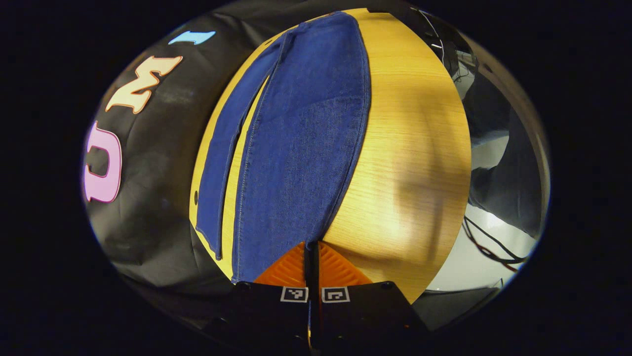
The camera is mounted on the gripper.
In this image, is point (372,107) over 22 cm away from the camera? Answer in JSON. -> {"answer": false}
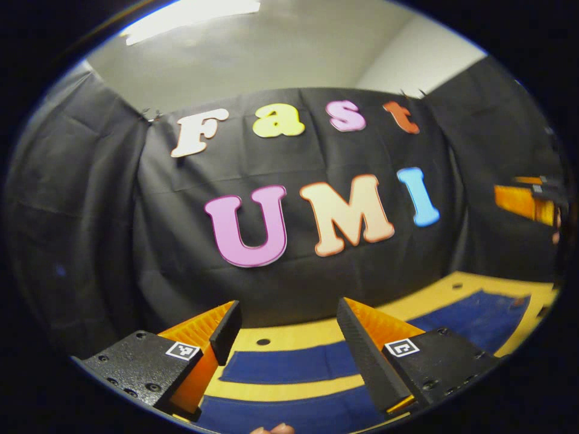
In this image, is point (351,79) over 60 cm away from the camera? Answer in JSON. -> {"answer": true}
